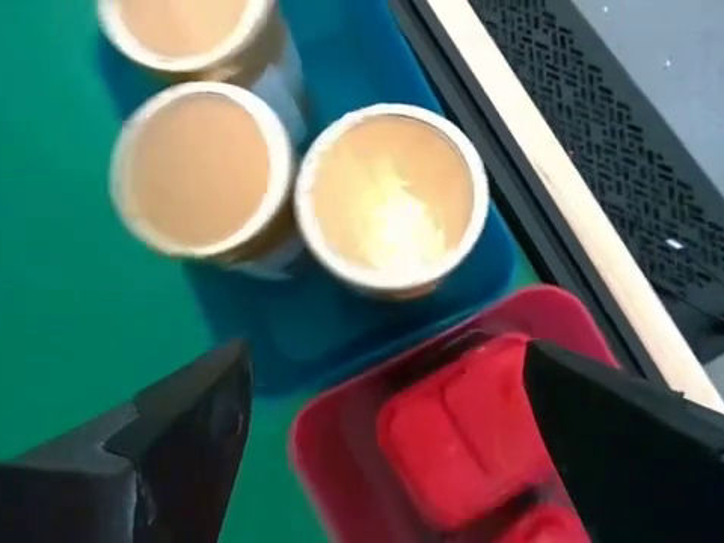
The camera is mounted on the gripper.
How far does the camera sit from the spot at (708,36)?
108.2 centimeters
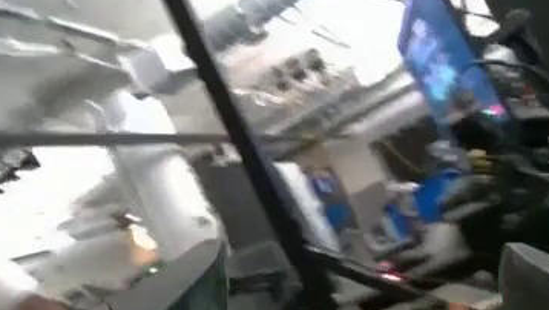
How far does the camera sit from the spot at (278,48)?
496.2 centimeters
